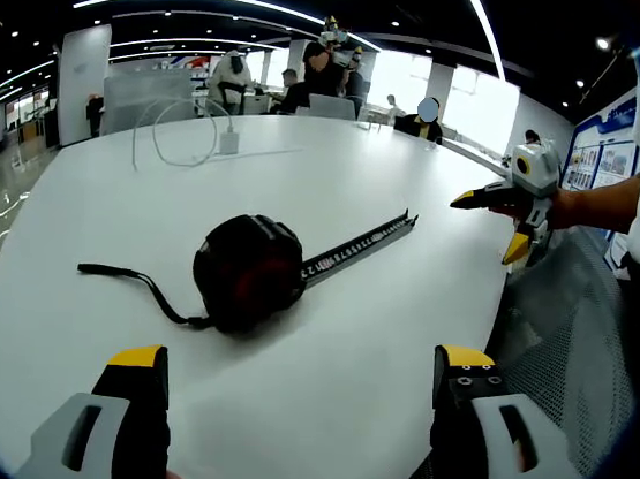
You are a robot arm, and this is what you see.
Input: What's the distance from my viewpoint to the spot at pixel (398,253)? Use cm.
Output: About 33.0 cm.
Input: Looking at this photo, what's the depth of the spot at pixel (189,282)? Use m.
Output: Close to 0.220 m.
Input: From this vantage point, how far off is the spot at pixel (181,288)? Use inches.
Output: That's 8.3 in.
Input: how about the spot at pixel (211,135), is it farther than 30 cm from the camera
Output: yes
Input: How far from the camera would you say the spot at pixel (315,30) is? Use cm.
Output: It's about 426.4 cm away.
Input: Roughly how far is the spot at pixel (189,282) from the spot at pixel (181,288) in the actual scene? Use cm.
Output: approx 1.1 cm
